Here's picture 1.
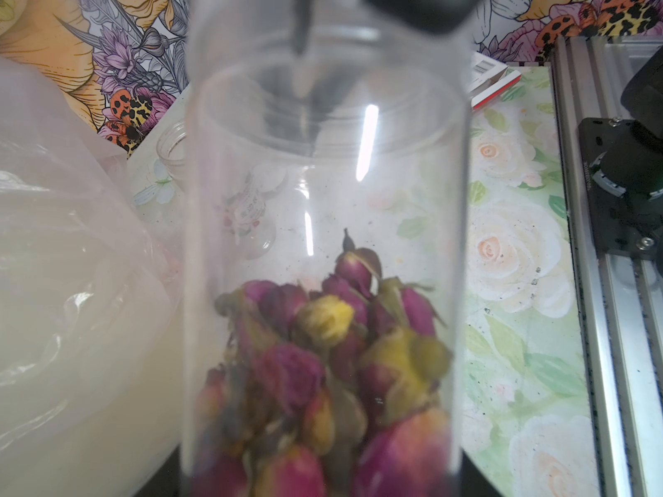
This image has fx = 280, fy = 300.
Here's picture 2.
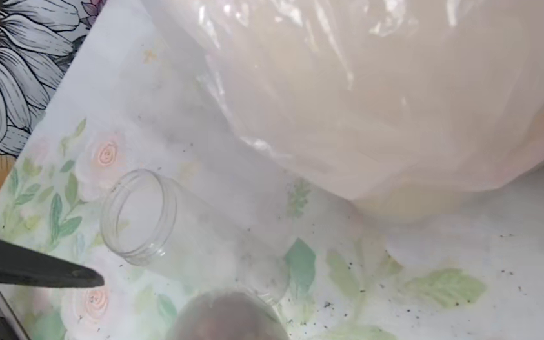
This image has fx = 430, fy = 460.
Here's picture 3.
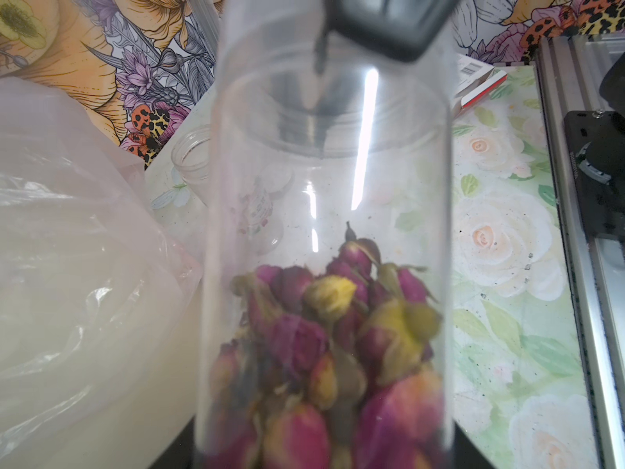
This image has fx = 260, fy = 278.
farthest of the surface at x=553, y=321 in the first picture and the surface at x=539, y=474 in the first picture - the surface at x=553, y=321 in the first picture
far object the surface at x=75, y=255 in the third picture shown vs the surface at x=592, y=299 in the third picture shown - the surface at x=592, y=299 in the third picture shown
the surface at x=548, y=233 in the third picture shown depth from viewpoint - 303mm
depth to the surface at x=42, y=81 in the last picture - 430mm
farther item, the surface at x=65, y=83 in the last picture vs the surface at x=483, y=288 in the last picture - the surface at x=65, y=83 in the last picture
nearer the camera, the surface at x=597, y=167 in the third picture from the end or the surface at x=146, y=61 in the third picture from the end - the surface at x=597, y=167 in the third picture from the end
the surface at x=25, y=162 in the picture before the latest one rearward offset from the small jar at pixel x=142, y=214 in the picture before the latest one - 366mm
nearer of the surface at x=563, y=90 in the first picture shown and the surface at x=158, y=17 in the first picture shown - the surface at x=563, y=90 in the first picture shown
